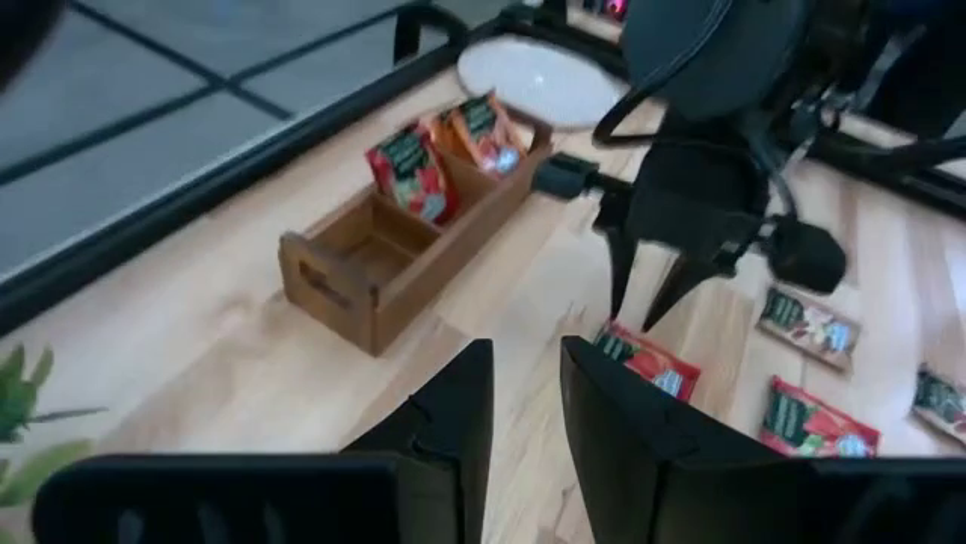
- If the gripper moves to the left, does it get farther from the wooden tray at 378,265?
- no
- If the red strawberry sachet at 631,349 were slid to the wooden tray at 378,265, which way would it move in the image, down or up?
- up
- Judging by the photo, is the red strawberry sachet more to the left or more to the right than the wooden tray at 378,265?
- right
